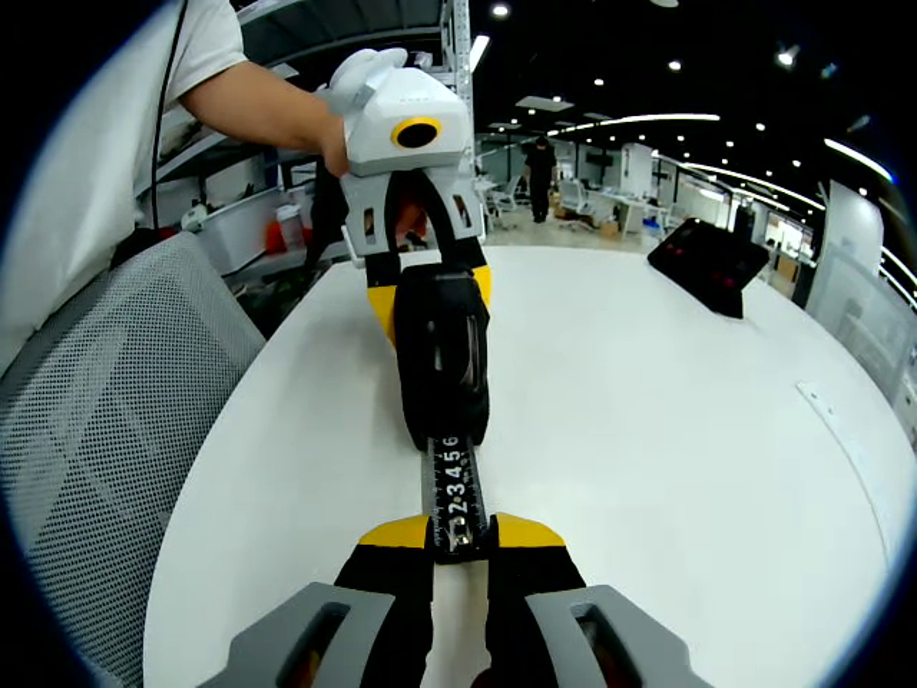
### How wide must the gripper open to fit around the case (cm)?
4.5 centimetres

### Tell me the distance between the camera and the numbered blade. Answer in cm.
13.0 centimetres

### Give the true size of the case along its longest axis. Answer in cm.
8.8 centimetres

